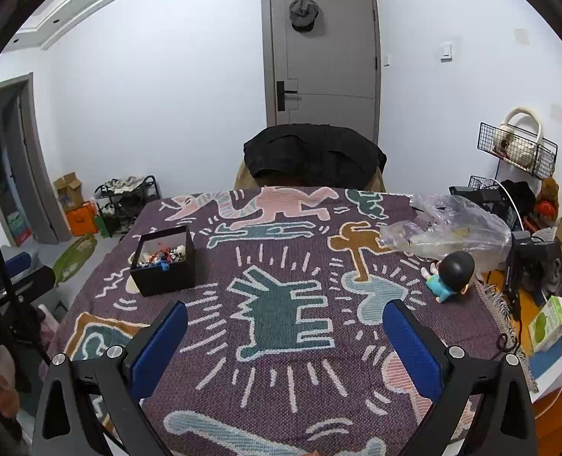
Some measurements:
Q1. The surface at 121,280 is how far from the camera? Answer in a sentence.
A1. The distance between the lens and the surface at 121,280 is 37.8 centimetres.

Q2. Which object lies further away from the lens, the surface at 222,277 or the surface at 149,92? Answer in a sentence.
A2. For the surface at 222,277 versus the surface at 149,92, the deeper object is the surface at 149,92.

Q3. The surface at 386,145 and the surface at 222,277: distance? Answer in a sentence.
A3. The direct distance between the surface at 386,145 and the surface at 222,277 works out to 163.5 centimetres.

